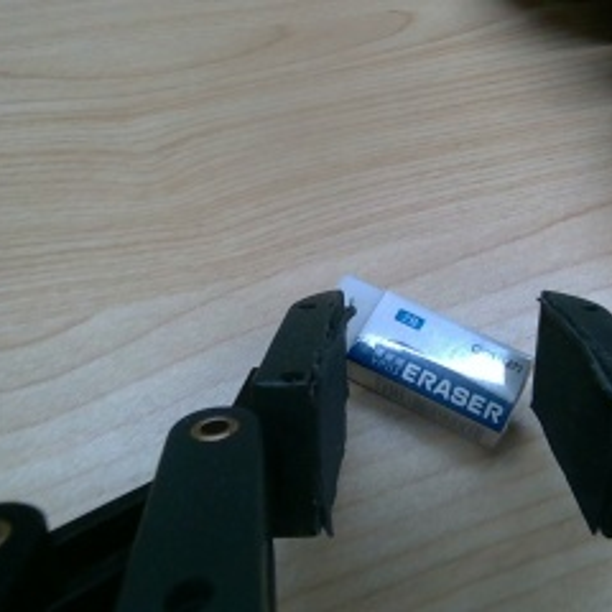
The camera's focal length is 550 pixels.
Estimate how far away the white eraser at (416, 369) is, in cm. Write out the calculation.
Actual size ≈ 1.9 cm
Endpoints: (401, 404), (442, 316)
Apparent size = √((442 - 401)² + (404 - 316)²) = 97 px
Distance from the camera = focal length · actual size / apparent size = 550 · 1.9 / 97 = 10.8 cm
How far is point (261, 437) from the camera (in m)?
0.066
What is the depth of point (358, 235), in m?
0.135
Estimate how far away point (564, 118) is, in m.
0.164
